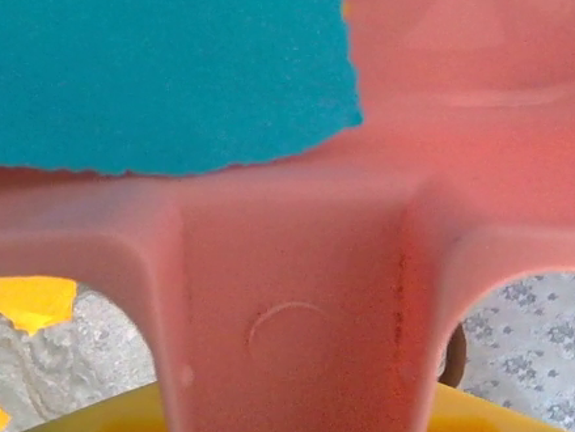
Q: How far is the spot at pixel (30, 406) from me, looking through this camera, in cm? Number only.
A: 38.8
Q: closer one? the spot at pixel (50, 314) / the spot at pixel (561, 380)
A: spot at pixel (50, 314)
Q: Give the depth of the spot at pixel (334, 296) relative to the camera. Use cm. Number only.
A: 5.3
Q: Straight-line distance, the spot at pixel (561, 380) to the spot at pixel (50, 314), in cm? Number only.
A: 70.3
